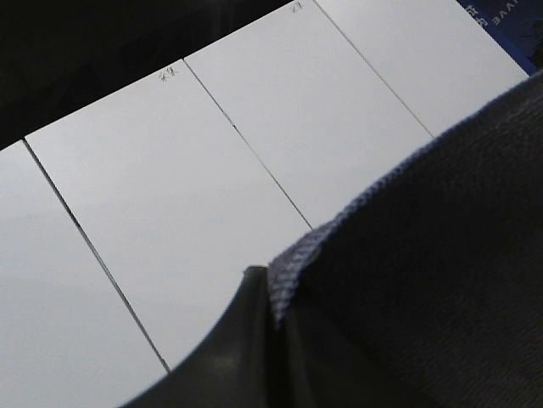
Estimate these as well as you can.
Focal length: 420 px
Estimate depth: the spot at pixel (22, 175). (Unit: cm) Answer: The depth is 89.0cm.
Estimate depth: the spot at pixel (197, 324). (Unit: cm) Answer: Depth: 85.6cm.
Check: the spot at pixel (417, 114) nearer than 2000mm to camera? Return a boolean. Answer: True
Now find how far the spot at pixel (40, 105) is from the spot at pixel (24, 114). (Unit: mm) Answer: The distance is about 91mm.
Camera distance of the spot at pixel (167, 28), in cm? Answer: Approximately 252.5cm.
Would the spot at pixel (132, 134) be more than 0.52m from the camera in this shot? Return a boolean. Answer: True
